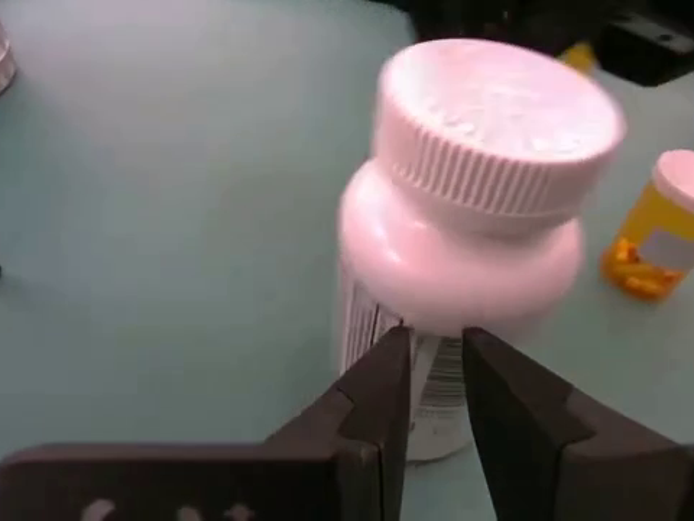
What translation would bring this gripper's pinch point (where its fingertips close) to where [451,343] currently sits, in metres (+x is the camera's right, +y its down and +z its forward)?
(0.003, -0.001, 0.001)

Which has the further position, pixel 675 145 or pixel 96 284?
pixel 675 145

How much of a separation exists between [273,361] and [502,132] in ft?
0.471

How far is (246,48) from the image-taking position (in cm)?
38.3

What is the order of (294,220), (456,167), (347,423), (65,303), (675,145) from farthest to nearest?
(675,145)
(294,220)
(65,303)
(456,167)
(347,423)

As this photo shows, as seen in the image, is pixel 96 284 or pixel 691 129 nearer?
pixel 96 284

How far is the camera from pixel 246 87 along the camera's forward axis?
0.343 m

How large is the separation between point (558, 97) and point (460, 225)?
3.4 cm

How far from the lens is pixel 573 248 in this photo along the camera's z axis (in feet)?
0.357

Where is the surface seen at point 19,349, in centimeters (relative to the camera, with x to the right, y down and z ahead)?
(-12.8, 3.5, 19.8)

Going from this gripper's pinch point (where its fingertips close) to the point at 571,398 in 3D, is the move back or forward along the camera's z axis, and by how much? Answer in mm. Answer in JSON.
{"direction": "back", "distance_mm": 41}

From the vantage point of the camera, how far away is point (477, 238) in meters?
0.095

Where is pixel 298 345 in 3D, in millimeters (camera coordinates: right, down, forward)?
(-20, 36, 204)

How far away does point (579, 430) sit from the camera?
0.057m

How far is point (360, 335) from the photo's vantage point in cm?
12.2

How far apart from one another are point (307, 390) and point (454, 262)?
11.3 centimetres

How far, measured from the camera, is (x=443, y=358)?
113 mm

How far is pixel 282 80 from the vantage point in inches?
13.96

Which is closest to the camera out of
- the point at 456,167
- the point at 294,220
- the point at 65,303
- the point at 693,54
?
the point at 456,167

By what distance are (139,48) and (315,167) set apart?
0.191 meters

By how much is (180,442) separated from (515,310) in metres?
0.134

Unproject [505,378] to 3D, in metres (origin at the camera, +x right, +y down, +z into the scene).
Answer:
(0.026, 0.019, 0.075)

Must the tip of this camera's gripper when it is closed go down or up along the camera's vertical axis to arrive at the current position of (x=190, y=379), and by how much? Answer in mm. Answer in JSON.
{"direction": "down", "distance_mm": 27}

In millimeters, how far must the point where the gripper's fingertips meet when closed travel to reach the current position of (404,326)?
9

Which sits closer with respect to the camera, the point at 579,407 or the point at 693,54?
the point at 579,407

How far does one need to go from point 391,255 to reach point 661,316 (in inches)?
7.70

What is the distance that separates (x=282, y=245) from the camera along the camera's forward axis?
24.2cm
